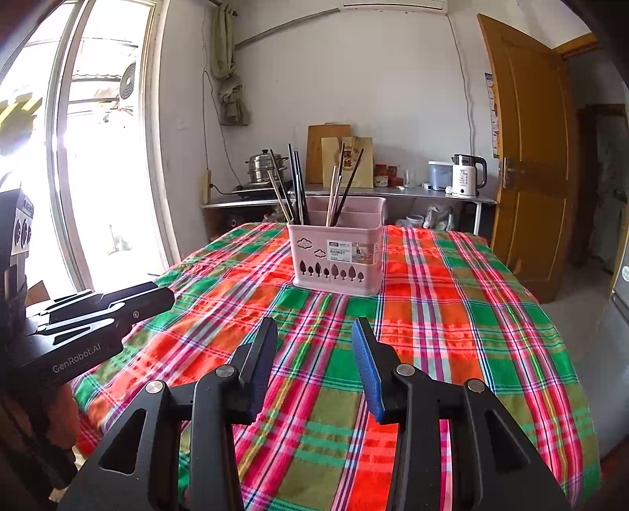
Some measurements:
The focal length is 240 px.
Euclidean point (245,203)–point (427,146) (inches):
50.4
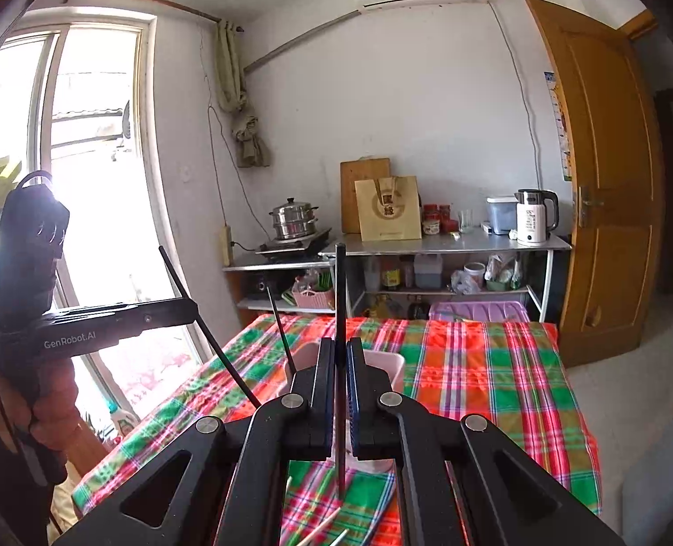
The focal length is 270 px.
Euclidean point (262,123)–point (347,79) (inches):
25.9
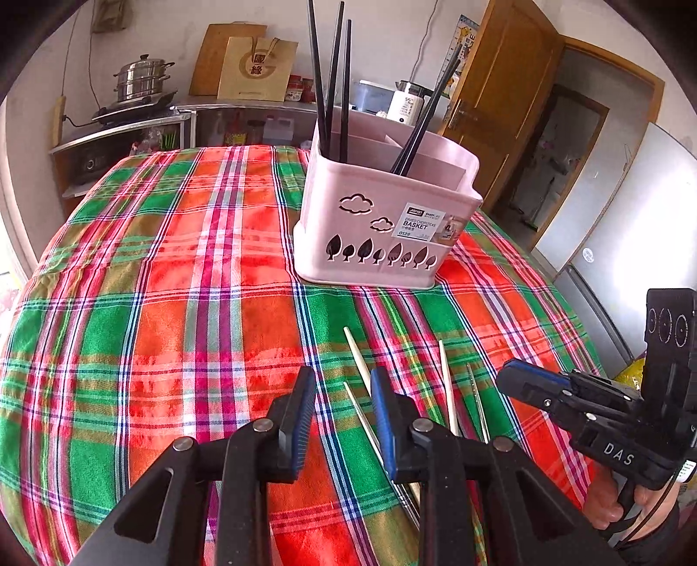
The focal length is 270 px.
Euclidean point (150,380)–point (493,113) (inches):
67.5
